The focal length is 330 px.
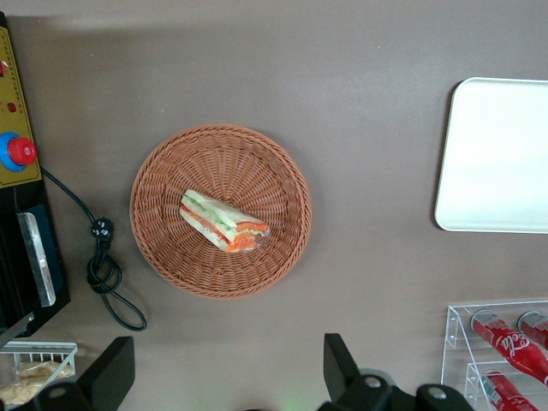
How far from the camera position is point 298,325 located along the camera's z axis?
2.144ft

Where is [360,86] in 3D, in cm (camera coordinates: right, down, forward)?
(14.1, -20.6, 55.1)

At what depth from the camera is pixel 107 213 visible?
588mm

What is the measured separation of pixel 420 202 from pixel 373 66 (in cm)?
25.2

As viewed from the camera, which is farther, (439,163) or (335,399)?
(439,163)

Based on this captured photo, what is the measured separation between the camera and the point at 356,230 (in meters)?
0.611

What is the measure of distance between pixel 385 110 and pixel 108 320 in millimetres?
642

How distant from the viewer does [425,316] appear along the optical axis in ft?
2.157

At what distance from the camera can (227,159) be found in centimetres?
55.8

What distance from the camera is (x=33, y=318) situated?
0.517 m

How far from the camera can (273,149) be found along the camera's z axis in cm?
51.5

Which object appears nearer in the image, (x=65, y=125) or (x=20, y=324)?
(x=20, y=324)

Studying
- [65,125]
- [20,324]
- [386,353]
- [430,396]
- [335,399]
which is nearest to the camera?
[430,396]

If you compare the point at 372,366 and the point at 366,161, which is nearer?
the point at 366,161

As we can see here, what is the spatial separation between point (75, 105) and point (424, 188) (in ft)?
2.015

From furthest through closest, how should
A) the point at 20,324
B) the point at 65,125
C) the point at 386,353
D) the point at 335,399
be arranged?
the point at 386,353
the point at 65,125
the point at 20,324
the point at 335,399

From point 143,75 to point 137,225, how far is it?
244 mm

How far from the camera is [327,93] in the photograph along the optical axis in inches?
21.73

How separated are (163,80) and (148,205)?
206mm

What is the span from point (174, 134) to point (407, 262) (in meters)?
0.483

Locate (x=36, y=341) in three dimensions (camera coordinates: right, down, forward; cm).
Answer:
(-46.7, 25.6, 64.2)

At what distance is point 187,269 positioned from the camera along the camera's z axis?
581 millimetres

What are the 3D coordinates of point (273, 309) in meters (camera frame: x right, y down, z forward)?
(-0.005, 0.193, 0.643)
